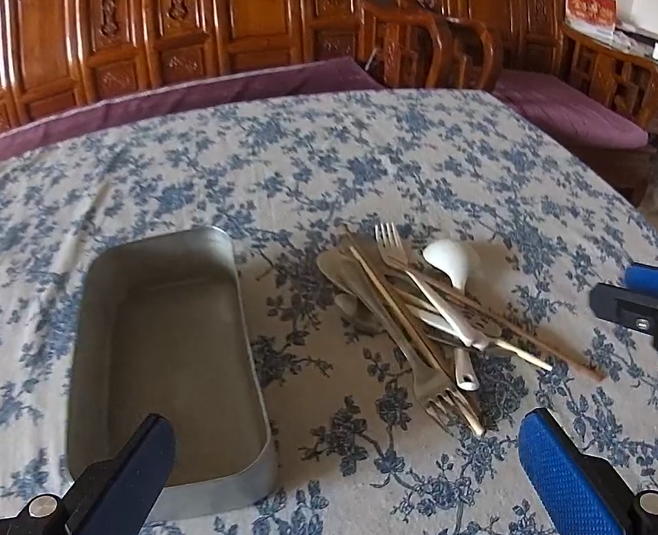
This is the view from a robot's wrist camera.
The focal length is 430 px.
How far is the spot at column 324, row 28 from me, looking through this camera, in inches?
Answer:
47 in
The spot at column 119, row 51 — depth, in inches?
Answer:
42 in
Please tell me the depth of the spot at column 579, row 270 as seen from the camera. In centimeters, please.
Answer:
38 cm
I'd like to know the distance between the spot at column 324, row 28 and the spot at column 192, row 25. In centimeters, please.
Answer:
41 cm
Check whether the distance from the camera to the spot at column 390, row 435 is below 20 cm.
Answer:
no
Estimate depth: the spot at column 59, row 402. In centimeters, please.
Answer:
27 cm
